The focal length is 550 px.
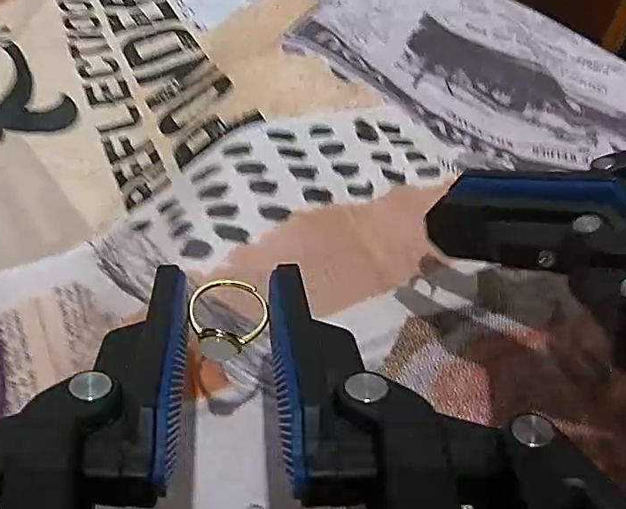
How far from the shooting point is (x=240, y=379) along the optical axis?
0.528 feet

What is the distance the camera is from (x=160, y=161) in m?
0.232

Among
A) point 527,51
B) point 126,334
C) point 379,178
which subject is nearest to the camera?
point 126,334

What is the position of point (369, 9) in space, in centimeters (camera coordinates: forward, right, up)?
(34.5, 4.2, 16.5)

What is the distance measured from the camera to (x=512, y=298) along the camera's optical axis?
7.66 inches

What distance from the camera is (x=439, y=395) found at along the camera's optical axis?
16.6 centimetres

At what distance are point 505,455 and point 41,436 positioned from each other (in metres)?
0.067

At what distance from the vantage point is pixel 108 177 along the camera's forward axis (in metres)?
0.236

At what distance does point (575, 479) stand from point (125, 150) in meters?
0.234

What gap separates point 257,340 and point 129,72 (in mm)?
181

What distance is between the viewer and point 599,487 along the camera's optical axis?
6.5 centimetres

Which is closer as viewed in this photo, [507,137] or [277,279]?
[277,279]

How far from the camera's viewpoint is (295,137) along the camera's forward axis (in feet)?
0.723

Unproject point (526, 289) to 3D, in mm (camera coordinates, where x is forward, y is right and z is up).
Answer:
(198, 81, -16)

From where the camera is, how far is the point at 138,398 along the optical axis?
0.082 meters

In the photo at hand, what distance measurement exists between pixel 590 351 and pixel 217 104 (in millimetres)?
188

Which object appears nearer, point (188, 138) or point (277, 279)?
point (277, 279)
